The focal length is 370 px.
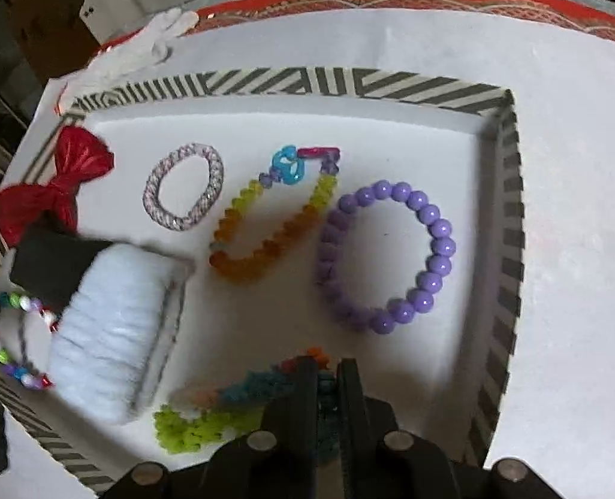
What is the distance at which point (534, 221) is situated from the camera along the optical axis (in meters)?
0.155

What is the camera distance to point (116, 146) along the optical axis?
0.257 meters

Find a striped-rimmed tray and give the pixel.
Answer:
[278,84]

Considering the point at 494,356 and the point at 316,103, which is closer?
the point at 494,356

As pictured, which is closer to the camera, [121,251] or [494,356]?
[494,356]

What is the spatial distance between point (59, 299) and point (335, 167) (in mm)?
164

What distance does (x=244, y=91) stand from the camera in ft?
0.696

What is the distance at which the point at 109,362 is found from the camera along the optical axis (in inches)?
5.37

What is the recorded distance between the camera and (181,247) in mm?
193

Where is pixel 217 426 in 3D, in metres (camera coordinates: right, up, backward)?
(-0.039, -0.074, -0.139)

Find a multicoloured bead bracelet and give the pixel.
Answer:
(29,305)

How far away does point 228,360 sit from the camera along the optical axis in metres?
0.158

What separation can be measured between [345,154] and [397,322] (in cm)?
9.5

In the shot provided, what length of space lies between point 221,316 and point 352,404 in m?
0.094

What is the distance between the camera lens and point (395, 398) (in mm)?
134

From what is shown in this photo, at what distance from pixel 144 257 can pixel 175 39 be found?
0.300 metres

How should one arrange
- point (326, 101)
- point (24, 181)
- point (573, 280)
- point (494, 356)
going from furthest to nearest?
point (24, 181) → point (326, 101) → point (573, 280) → point (494, 356)

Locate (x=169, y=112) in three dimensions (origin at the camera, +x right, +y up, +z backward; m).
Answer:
(-0.103, 0.104, -0.248)

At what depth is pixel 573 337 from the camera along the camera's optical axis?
126 millimetres
